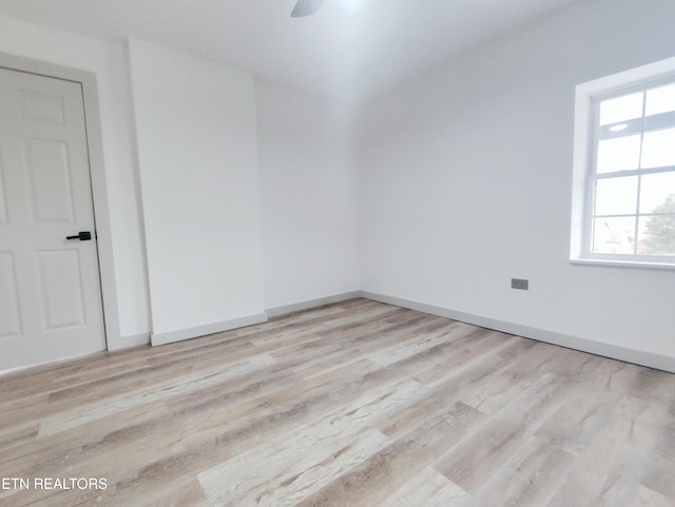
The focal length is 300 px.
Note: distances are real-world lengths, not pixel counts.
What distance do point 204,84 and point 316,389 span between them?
2941 mm

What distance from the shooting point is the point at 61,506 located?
3.82 ft

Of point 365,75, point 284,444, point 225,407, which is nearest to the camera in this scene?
point 284,444

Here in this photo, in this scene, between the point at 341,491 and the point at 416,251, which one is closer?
the point at 341,491

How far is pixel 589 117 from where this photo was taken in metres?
2.44

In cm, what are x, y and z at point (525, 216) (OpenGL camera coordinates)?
(169, 33, -267)

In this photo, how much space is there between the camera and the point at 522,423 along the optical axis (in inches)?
62.1

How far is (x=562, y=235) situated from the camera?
2463 mm

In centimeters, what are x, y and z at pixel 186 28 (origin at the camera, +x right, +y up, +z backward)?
(-124, 184, -244)

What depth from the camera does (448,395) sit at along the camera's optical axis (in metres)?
1.85

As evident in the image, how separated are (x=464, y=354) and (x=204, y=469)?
195cm

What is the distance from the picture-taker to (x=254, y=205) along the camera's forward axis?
10.8ft

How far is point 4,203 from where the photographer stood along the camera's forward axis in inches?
89.4

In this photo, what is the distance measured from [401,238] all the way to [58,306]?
3.46 m

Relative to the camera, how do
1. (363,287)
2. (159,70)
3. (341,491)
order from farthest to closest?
(363,287), (159,70), (341,491)

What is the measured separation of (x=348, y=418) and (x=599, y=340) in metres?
2.10

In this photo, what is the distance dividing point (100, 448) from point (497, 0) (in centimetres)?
378

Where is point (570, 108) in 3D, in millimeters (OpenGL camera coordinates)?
(1835, 1148, -2352)

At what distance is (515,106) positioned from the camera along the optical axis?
2.65m

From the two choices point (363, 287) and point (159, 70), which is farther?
point (363, 287)

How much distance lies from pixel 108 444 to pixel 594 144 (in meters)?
3.86

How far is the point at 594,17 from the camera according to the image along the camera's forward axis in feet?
7.19

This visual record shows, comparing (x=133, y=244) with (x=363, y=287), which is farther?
(x=363, y=287)
